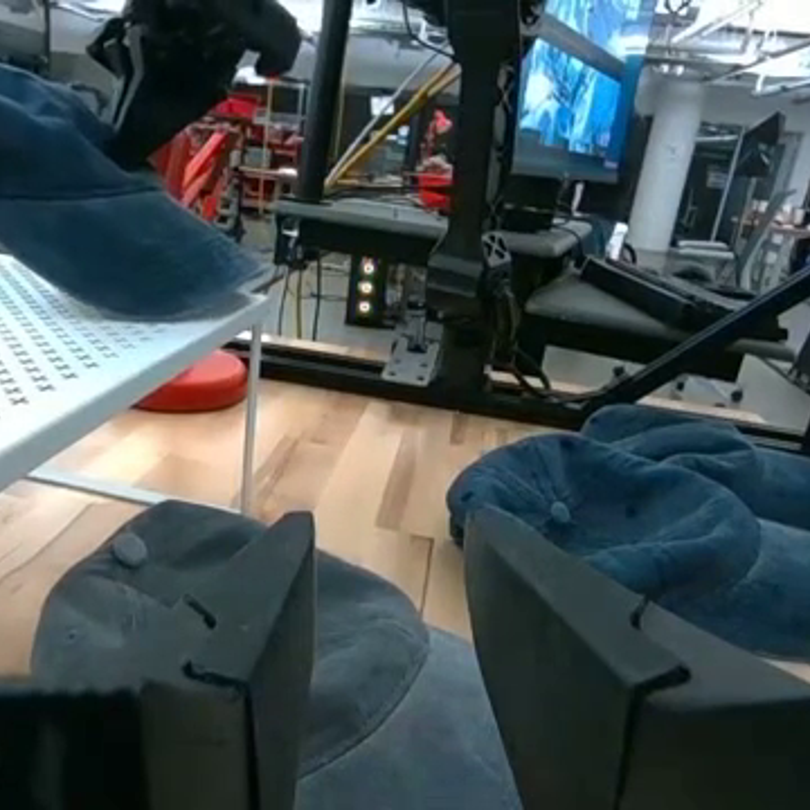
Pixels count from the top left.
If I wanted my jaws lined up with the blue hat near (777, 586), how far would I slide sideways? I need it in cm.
For the blue hat near (777, 586): 24.6 cm to the right.
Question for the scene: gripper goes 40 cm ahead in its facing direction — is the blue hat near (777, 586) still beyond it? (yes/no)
No
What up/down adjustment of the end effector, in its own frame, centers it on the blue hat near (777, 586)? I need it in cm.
For the arm to point straight at the blue hat near (777, 586), its up/down shift in the end effector's frame is 17.7 cm down.
